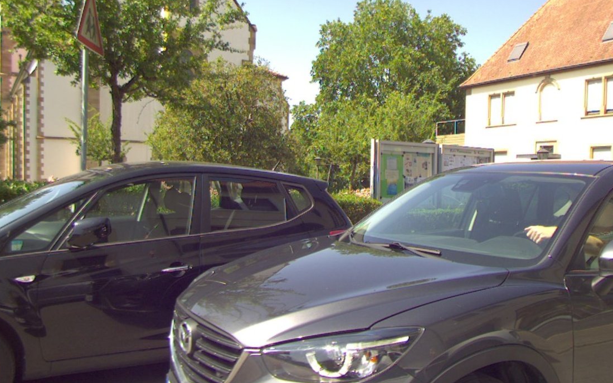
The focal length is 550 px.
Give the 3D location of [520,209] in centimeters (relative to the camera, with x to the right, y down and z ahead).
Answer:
(161, 13, 420)

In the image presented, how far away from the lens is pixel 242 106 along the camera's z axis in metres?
16.6

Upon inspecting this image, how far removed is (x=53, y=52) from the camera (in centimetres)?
692

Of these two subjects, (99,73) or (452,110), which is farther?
(452,110)

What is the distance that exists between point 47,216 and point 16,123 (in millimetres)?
38977

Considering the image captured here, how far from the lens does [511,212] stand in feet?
14.3

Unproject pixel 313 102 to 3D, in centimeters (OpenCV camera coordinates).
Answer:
(72, -924, 5910)

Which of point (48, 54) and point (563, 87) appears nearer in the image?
point (48, 54)

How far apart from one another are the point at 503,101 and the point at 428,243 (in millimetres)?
33523

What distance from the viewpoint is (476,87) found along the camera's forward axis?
117ft

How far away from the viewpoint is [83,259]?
3.58 m

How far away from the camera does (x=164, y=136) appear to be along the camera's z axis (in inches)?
687

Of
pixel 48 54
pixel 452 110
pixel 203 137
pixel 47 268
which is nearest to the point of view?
pixel 47 268

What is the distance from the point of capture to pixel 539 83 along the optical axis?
31972mm

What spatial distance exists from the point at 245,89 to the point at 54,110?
21571 millimetres

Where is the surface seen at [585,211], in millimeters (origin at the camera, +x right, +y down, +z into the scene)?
(2498, 176, 5008)

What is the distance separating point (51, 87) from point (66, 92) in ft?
3.02

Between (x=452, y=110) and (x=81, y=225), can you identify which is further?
(x=452, y=110)

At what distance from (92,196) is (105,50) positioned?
3.94m

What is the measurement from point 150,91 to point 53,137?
29.1 m

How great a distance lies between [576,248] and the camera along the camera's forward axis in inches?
109

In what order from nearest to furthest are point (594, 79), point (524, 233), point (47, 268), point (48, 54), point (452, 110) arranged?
point (47, 268) < point (524, 233) < point (48, 54) < point (594, 79) < point (452, 110)

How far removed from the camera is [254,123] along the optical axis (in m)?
17.5
